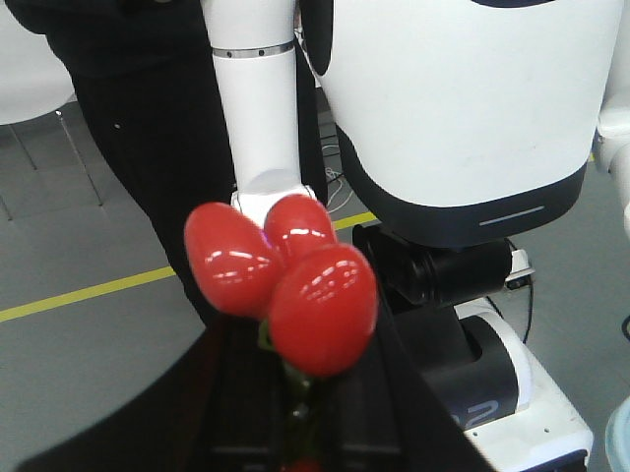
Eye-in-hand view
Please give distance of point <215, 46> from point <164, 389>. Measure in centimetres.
Around 43.2 centimetres
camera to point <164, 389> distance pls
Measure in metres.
Around 0.079 metres
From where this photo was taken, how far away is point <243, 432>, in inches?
Around 3.0 inches
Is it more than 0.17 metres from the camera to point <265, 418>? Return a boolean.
False
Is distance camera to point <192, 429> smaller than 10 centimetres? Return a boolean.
True
